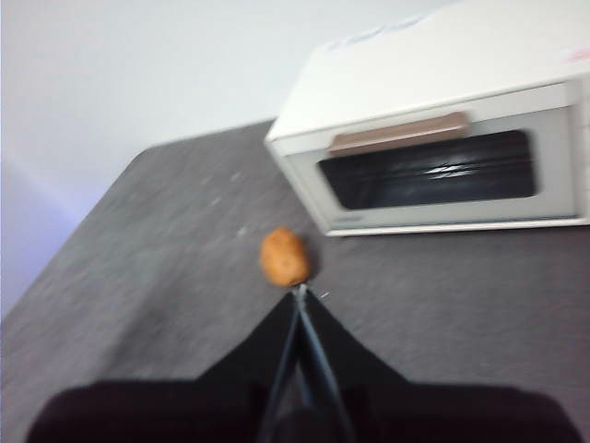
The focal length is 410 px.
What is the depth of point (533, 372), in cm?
37.8
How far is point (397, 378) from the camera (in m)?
0.082
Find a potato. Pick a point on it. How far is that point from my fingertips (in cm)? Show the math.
Where the fingertips would meet: at (301, 300), depth ~ 13.4 cm
Potato: at (283, 258), depth ~ 54.9 cm
Forward = object depth - fingertip depth = 54.9 - 13.4 = 41.5 cm
Right of the fingertips ~ -2.5 cm
Down from the fingertips ~ 2.5 cm
Straight-line distance = sqrt(forward**2 + right**2 + down**2) = sqrt(41.5**2 + (-2.5)**2 + 2.5**2) = 41.7 cm
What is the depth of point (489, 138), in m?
0.384
